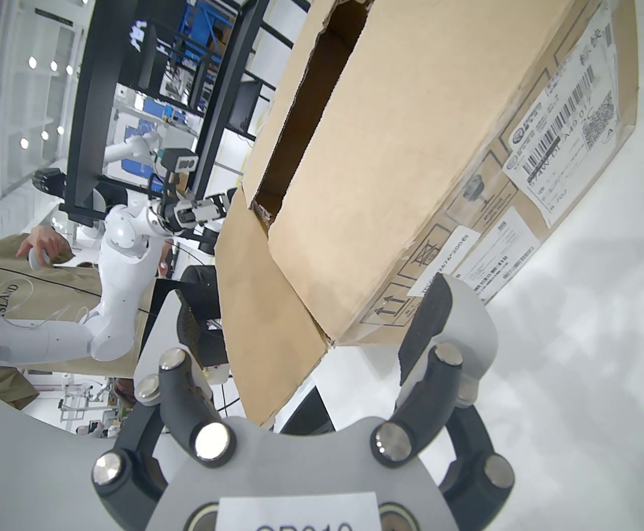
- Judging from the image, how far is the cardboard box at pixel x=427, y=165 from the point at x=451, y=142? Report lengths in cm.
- approx. 1.4 cm
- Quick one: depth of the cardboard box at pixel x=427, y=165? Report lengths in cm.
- approx. 11.7 cm
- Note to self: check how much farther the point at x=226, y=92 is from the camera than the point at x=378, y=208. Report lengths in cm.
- approx. 56.0 cm
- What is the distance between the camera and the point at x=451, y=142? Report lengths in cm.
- approx. 10.9 cm
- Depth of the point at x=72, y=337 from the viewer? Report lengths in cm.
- approx. 51.8 cm
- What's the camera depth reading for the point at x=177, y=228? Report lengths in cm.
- approx. 47.9 cm
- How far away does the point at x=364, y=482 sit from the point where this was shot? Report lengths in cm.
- approx. 5.3 cm
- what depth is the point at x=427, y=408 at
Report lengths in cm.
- approx. 6.5 cm
